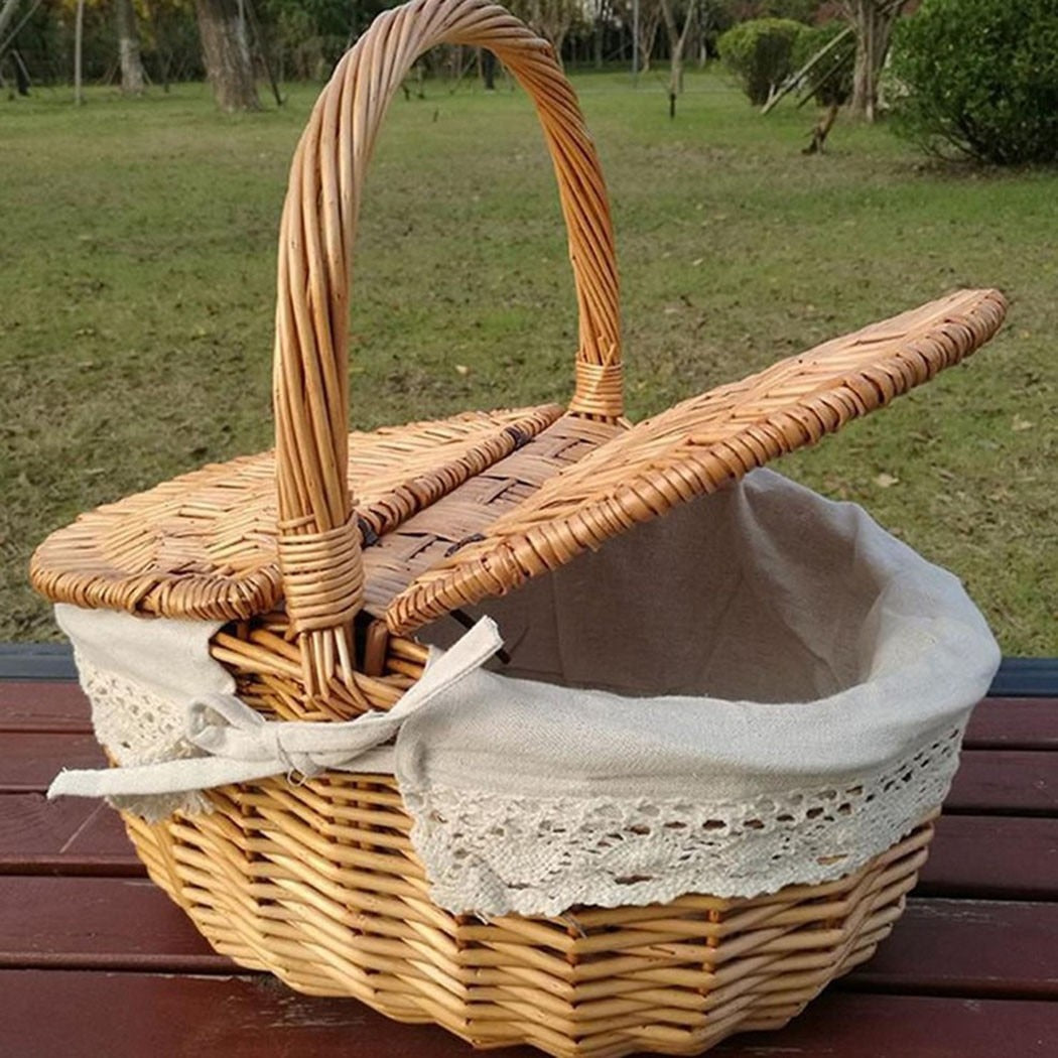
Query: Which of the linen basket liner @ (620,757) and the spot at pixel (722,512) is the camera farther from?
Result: The spot at pixel (722,512) lies farther out.
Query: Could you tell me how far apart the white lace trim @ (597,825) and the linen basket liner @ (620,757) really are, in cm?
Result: Just about 3.2 cm.
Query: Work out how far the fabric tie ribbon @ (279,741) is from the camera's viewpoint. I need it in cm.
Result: 72.9 cm.
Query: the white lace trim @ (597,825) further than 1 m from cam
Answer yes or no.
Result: no
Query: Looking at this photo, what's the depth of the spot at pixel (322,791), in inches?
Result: 29.3 in.
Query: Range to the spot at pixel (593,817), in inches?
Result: Estimated at 28.0 in.
